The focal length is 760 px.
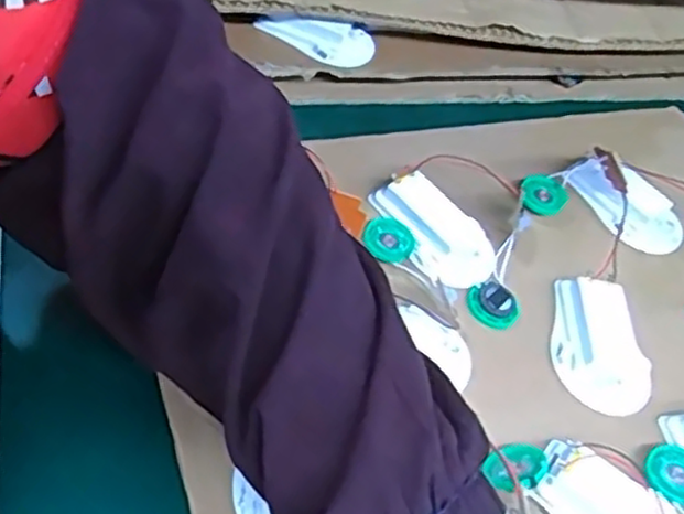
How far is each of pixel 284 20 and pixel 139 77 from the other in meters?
0.262

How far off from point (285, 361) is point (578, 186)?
32.4 centimetres

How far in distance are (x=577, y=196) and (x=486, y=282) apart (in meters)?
0.107

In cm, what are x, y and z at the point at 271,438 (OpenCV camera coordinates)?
(-2.3, 5.6, 23.7)

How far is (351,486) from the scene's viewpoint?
0.746 ft

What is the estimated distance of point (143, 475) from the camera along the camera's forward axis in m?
0.328

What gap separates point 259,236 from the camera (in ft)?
0.781

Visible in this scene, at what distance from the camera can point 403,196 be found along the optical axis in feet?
1.458

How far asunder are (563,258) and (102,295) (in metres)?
0.295

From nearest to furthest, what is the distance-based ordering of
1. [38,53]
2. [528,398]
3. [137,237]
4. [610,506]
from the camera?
1. [38,53]
2. [137,237]
3. [610,506]
4. [528,398]

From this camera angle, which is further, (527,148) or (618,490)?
(527,148)

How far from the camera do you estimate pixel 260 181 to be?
0.795 feet

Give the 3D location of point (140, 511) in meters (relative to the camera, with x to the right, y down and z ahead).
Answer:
(-0.086, 0.108, 0.320)

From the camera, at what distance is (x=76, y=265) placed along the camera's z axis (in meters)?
0.262

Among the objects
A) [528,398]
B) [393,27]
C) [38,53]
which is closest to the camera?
[38,53]

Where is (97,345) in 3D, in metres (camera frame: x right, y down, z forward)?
(-0.119, 0.043, 0.358)

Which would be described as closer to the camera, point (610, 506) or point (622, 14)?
point (610, 506)

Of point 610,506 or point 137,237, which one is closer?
point 137,237

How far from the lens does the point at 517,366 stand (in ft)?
1.354

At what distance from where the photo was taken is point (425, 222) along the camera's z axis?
435 millimetres

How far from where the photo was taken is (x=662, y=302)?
46.8 cm

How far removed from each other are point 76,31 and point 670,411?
1.127 feet

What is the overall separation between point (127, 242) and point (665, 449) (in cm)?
28.9
